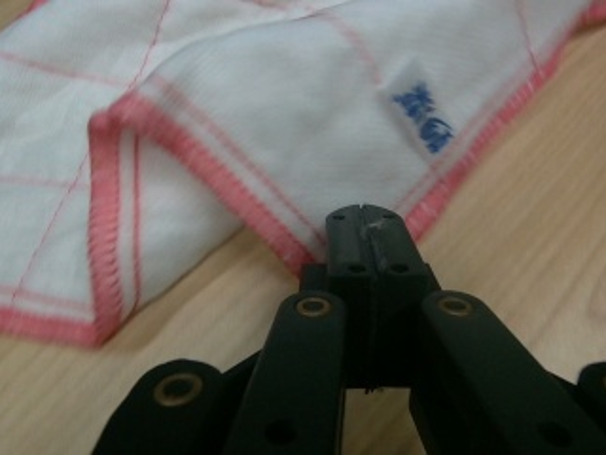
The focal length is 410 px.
camera to the small blue-printed label at pixel <432, 129> distance pls
A rough figure will do.
0.11 meters.

